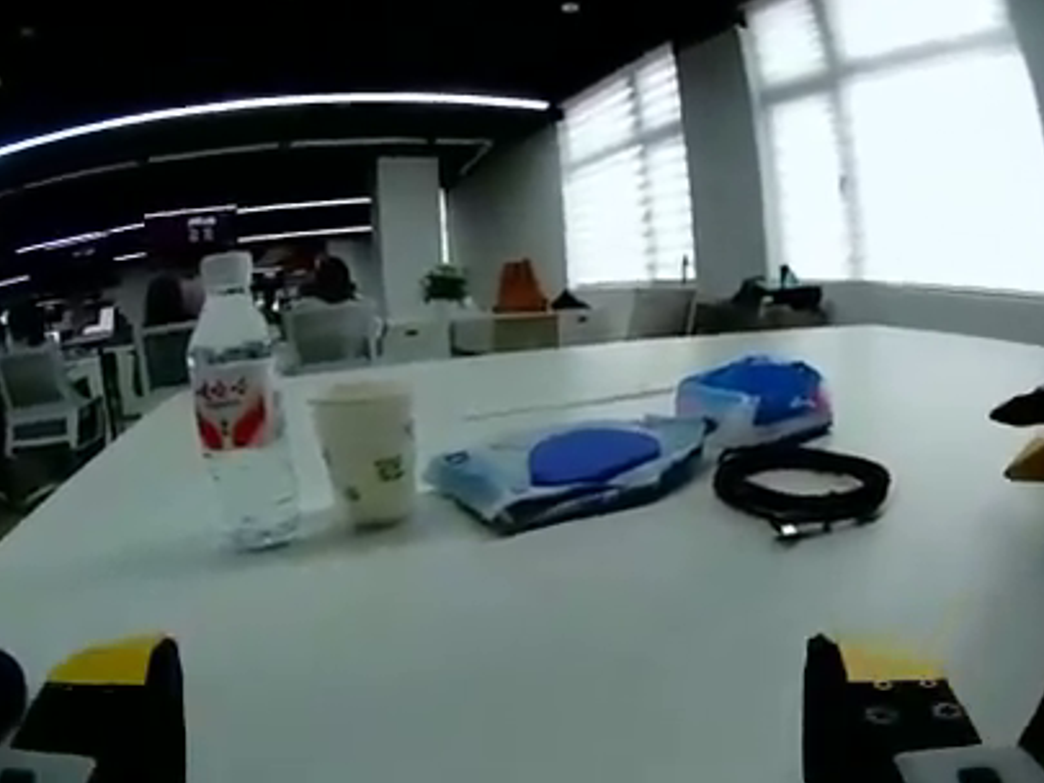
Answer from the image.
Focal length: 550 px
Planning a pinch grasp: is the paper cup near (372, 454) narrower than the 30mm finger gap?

No.

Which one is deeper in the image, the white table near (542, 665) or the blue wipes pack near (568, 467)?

The blue wipes pack.

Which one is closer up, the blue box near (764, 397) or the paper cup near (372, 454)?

The paper cup.

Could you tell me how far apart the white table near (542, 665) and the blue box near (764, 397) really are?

About 326mm.

